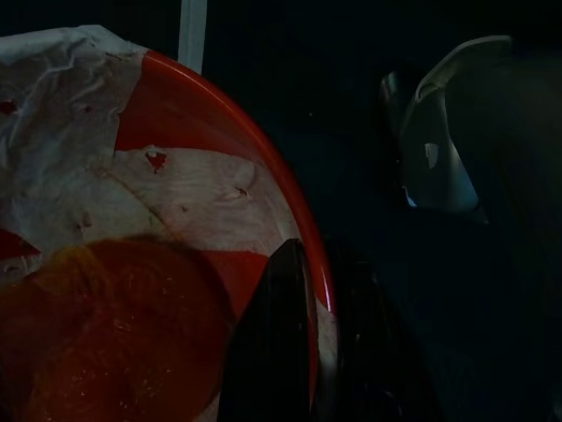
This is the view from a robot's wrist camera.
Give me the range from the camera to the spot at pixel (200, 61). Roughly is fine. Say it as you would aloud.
Twenty-five inches.
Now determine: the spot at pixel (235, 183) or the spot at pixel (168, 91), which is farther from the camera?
The spot at pixel (235, 183).
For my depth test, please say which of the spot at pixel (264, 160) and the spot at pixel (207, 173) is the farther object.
The spot at pixel (207, 173).
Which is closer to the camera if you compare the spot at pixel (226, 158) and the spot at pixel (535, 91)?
The spot at pixel (226, 158).
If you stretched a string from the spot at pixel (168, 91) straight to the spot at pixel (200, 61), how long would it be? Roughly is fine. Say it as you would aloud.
Twenty-three inches.
